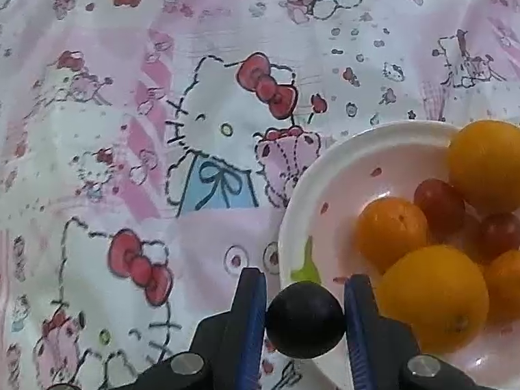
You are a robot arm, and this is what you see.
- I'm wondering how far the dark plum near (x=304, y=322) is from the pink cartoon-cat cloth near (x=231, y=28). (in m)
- About 0.284 meters, straight-line.
